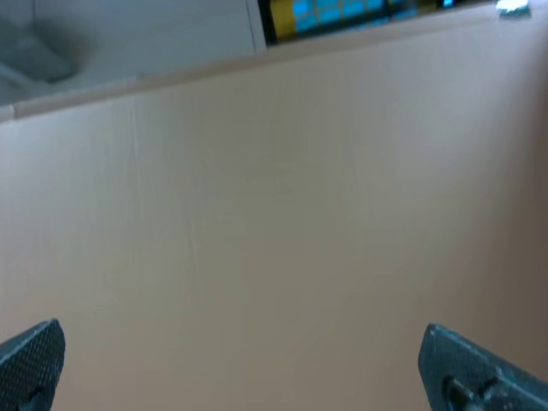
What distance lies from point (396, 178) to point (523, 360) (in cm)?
34.2

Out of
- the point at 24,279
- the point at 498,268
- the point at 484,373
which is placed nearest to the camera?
the point at 484,373

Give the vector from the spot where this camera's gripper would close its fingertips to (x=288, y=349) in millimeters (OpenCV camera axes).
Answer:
(32, 214, 546)

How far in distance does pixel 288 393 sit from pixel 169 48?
6.482 ft

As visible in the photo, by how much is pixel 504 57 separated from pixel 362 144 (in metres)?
0.282

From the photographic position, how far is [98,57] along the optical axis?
82.61 inches

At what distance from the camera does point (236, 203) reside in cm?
67.5

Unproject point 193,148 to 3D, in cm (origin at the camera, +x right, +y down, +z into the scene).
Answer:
(-15.4, -10.7, 69.4)

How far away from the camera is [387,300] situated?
63.7 centimetres

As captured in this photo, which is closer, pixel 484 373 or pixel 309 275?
pixel 484 373

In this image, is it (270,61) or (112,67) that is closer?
(270,61)

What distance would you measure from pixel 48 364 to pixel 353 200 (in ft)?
1.999

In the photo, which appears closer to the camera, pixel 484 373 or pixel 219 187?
pixel 484 373

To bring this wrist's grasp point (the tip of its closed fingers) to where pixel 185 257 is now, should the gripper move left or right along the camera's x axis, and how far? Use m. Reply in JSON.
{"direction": "left", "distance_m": 0.155}

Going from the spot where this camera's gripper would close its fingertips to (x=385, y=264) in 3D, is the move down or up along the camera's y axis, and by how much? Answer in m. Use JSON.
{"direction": "down", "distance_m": 0.065}

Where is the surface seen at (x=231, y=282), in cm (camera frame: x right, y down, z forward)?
(-7.8, 13.8, 66.1)

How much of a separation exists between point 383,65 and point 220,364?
0.609 m

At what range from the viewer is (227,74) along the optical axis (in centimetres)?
70.7

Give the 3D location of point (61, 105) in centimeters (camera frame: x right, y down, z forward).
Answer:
(-44.8, -21.0, 73.8)

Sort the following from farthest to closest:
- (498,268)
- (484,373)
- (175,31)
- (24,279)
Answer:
(175,31), (24,279), (498,268), (484,373)

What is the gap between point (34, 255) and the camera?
0.700 m

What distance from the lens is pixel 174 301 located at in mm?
666

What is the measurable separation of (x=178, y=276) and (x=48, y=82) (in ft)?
6.612

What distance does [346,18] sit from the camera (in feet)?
2.540

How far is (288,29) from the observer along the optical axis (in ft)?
2.575

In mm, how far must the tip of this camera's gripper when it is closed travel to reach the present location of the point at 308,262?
567

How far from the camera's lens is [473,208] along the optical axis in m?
0.643
